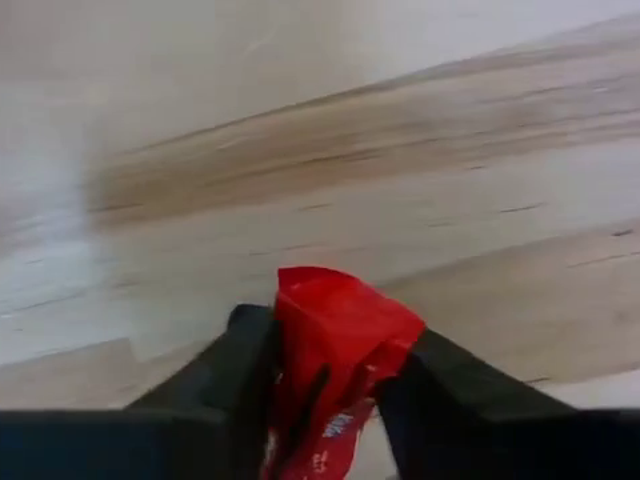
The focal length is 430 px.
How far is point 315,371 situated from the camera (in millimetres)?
80

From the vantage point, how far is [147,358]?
111 millimetres

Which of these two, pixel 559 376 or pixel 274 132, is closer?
pixel 274 132

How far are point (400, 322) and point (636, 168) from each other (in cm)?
6.5

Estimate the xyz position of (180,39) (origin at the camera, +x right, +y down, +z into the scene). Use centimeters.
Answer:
(-2.8, -4.1, 8.5)

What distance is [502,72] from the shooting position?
92 mm

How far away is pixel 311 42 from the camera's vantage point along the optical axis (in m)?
0.087

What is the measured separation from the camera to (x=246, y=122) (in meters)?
0.092

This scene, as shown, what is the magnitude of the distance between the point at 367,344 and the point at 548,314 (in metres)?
0.062

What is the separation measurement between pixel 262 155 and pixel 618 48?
0.076 metres

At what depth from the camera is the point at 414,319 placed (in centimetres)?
8.9

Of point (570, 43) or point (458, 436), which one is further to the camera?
point (570, 43)

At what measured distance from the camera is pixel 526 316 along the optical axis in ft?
0.373

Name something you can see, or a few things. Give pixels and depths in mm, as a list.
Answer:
- red candy (334, 354): 77 mm

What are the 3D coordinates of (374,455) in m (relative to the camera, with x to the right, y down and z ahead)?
(0.016, 0.063, 0.128)

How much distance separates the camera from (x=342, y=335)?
0.256 feet

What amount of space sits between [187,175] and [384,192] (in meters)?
0.045

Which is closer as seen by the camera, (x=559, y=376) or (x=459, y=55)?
(x=459, y=55)
